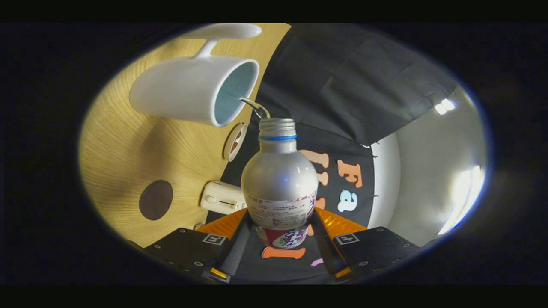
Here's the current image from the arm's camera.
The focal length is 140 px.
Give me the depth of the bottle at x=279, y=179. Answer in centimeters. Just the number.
9.3

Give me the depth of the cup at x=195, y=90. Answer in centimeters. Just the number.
6.1

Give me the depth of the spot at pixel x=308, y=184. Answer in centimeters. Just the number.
9.9

